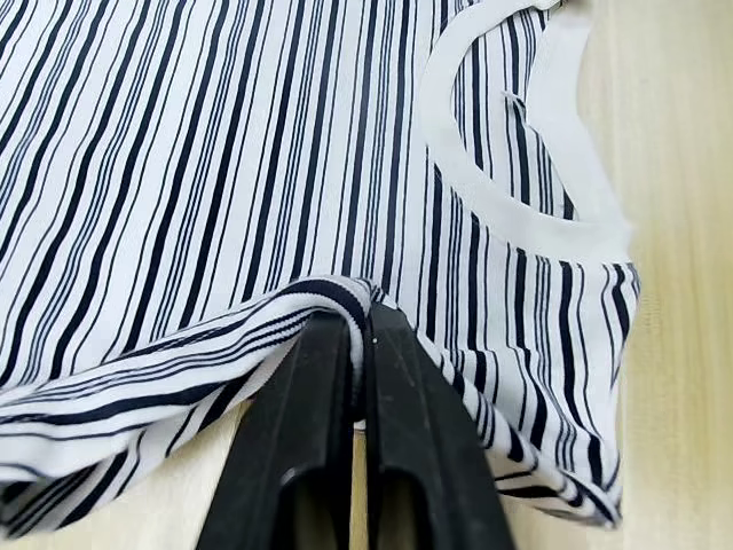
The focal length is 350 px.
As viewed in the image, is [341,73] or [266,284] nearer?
[266,284]

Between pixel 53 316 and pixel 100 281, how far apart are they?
1.8cm

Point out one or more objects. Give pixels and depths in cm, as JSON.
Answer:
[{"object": "T-shirt", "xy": [228, 172], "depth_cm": 14.0}]

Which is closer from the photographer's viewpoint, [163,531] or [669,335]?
[163,531]

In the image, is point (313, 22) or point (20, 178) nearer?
point (20, 178)

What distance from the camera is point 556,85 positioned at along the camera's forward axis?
17.1 centimetres

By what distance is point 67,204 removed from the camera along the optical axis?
0.425ft

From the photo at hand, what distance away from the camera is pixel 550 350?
0.13m

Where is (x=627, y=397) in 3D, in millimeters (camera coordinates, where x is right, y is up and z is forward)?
(100, -40, 136)

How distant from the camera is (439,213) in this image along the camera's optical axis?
0.14 meters

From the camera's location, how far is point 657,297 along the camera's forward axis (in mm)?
150

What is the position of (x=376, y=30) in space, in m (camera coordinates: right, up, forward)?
(0.003, 0.127, 0.167)

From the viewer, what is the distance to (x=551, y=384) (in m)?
0.12

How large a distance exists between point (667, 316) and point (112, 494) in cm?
21.3

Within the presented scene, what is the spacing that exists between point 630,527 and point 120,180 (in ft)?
0.75

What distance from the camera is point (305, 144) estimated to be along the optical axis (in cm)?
14.7

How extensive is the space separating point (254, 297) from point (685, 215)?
7.84 inches

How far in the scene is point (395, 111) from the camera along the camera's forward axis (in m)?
0.15
